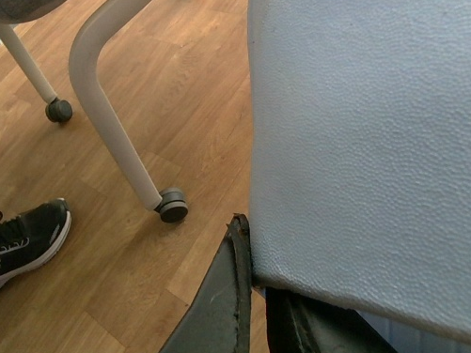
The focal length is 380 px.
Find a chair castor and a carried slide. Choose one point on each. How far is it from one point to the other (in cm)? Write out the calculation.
Chair castor: pixel (171, 207), depth ≈ 64.9 cm
Carried slide: pixel (389, 104), depth ≈ 6.0 cm
Gap in the image plane ≈ 15.6 cm
Depth gap = 64.9 - 6.0 = 58.9 cm
Distance = sqrt(gap in the image plane^2 + depth gap^2) = sqrt(15.6^2 + 58.9^2) = 60.9 cm
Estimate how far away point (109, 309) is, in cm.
65.4
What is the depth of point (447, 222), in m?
0.055
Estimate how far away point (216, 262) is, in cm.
7.1
